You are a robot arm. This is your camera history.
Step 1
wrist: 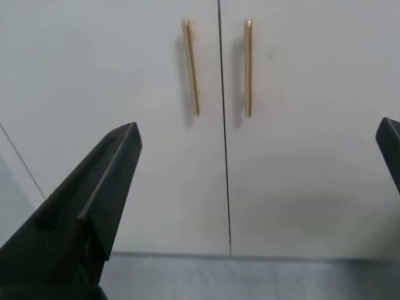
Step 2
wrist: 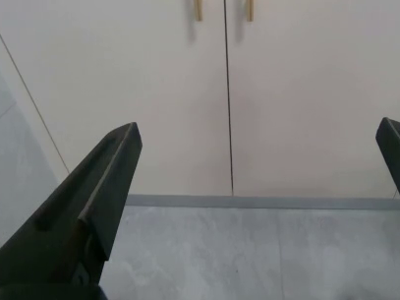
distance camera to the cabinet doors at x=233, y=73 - 54.7 centimetres
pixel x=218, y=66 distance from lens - 54.1 centimetres
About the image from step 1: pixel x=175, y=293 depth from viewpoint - 84.9 centimetres
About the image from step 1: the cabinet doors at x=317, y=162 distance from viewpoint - 52.9 centimetres
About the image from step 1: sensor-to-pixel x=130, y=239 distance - 75.7 centimetres
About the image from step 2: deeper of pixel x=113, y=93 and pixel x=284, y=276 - Pixel x=284, y=276
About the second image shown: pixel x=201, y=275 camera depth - 77.1 centimetres
